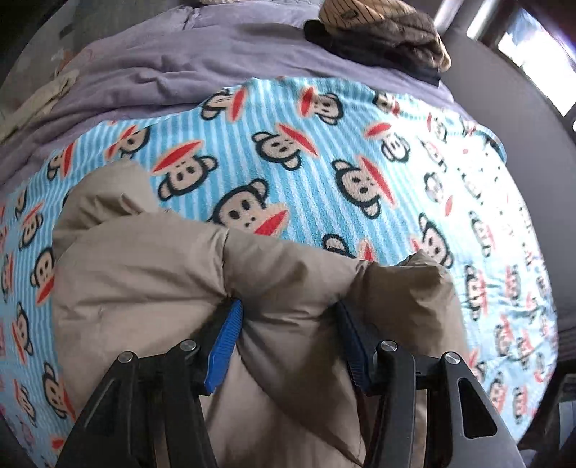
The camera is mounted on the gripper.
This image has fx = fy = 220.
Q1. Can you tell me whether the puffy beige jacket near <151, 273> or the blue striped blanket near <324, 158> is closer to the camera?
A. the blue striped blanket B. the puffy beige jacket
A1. B

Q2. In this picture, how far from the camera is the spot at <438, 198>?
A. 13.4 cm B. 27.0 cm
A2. B

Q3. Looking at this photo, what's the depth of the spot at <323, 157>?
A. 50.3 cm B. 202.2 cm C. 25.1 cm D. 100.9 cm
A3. C

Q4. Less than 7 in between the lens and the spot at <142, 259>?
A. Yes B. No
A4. A

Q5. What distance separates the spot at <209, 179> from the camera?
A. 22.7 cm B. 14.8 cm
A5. A

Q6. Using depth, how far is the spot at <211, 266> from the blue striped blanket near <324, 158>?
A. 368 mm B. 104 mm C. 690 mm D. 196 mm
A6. D

